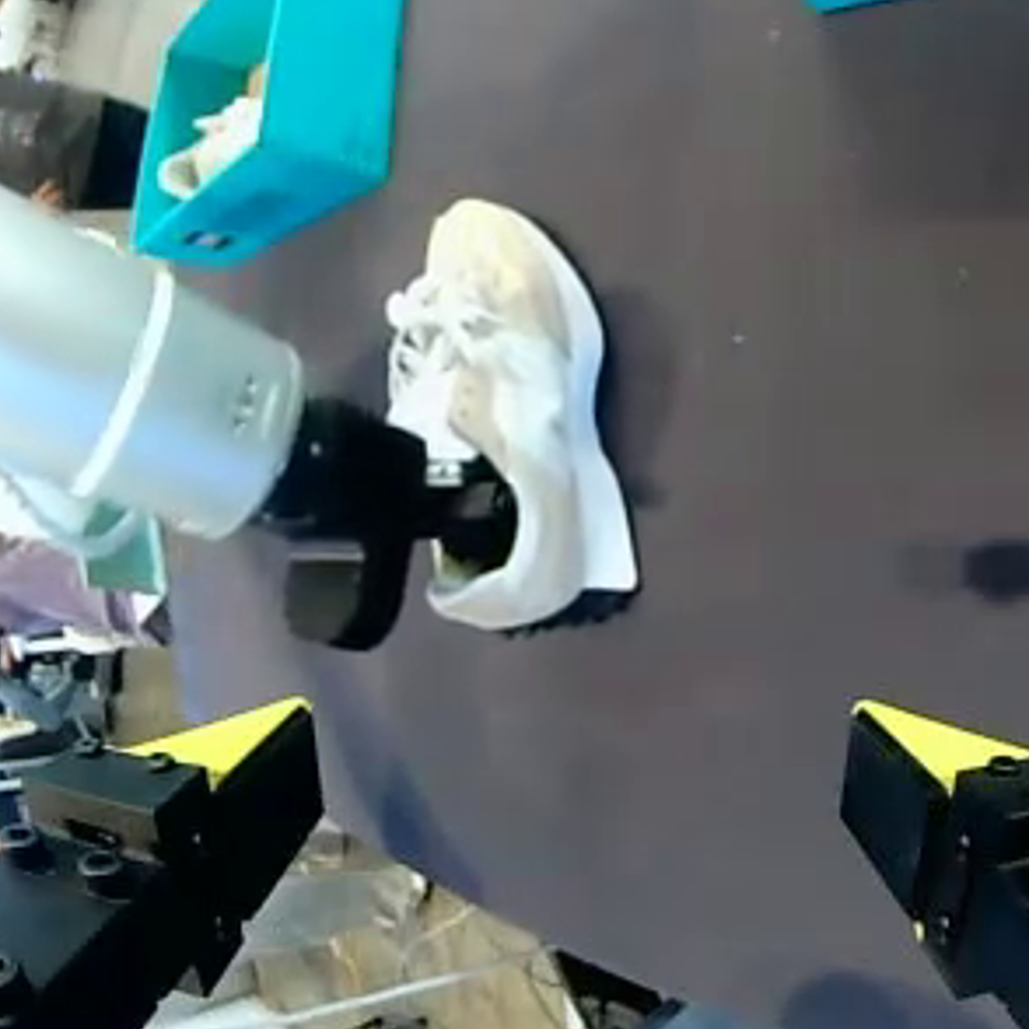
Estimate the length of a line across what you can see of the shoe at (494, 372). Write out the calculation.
Physical size ≈ 27.3 cm
Endpoints: (470, 200), (531, 626)
Size in pixels = √((531 − 470)² + (626 − 200)²) = 430 px
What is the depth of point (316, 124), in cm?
56.2
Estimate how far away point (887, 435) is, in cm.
35.5
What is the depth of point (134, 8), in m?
4.189
